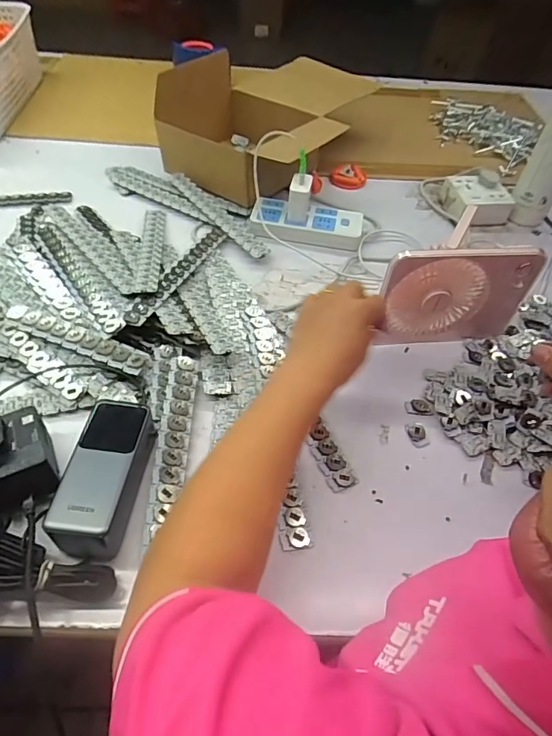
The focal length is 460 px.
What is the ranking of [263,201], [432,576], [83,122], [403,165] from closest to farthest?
[432,576] < [263,201] < [403,165] < [83,122]

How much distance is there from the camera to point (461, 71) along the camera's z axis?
85.00 inches

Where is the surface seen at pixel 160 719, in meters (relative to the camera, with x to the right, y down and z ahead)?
(-0.047, 0.143, 0.187)

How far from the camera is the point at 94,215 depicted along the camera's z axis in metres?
0.705

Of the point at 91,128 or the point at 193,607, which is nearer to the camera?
the point at 193,607

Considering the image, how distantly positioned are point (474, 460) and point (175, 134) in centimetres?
63.3

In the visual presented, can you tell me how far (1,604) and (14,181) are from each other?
0.663 meters

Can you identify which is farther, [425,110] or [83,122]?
[83,122]

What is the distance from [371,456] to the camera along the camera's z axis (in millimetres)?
468

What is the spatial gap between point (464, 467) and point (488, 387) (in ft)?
0.331

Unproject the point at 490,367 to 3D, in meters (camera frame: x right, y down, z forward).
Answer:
(0.254, 0.000, 0.543)

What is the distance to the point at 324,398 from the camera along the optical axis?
0.389 meters

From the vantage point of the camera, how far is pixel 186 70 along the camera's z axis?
734 millimetres

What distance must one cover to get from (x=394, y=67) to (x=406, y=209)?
2134 millimetres

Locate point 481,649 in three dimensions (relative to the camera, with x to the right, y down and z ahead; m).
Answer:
(0.085, 0.116, 0.190)

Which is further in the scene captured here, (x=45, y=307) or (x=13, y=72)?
(x=13, y=72)

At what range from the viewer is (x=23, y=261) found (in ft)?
1.798

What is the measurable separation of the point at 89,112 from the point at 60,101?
8.5 cm

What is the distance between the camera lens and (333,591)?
15.11 inches

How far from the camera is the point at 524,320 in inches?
23.49

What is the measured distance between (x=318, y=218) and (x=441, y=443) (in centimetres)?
38.2

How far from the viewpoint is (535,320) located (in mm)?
601

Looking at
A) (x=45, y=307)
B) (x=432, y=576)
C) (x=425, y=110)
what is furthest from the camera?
(x=425, y=110)
